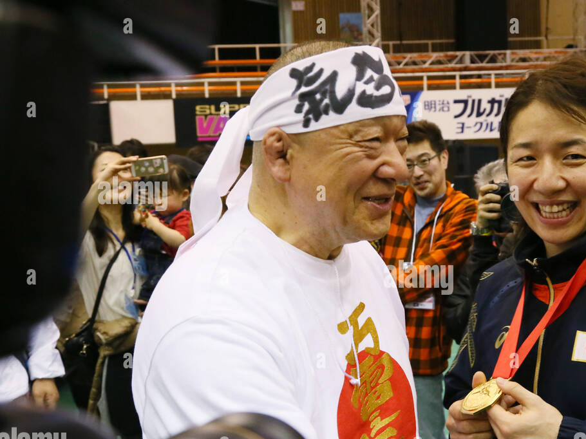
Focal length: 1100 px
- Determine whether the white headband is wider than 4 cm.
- Yes
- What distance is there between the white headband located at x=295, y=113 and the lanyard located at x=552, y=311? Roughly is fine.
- Estimated: 38 cm.
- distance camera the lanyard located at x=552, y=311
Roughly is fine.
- Approximately 132 cm.
